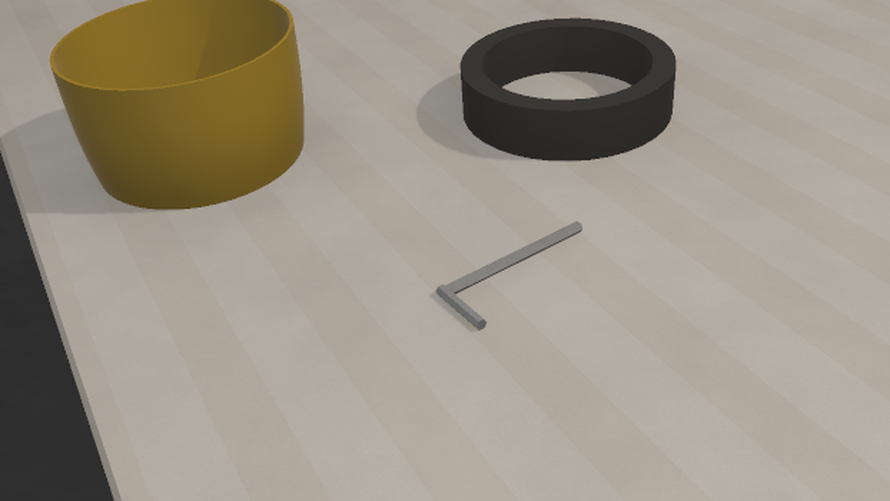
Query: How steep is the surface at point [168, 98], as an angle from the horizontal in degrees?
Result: 90
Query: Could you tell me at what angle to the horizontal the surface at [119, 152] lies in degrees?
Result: 87
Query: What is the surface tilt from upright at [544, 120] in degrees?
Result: 0
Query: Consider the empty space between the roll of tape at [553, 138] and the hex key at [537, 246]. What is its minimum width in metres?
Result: 0.049
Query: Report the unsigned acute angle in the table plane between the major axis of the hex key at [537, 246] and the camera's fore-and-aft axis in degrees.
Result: 58
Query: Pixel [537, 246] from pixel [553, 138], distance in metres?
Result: 0.066
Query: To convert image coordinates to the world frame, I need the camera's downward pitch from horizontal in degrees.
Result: 36
